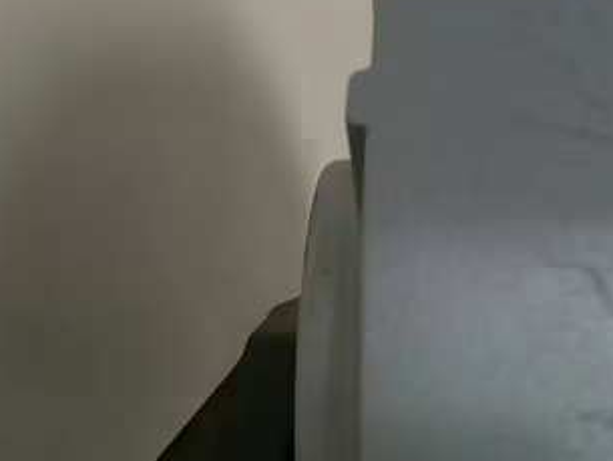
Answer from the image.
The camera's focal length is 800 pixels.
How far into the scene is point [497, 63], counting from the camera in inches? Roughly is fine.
3 in
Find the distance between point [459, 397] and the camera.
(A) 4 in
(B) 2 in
B
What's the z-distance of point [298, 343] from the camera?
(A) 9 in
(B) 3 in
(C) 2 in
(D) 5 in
B
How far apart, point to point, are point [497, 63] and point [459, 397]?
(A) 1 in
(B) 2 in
A
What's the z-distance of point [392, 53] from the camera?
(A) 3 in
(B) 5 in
A
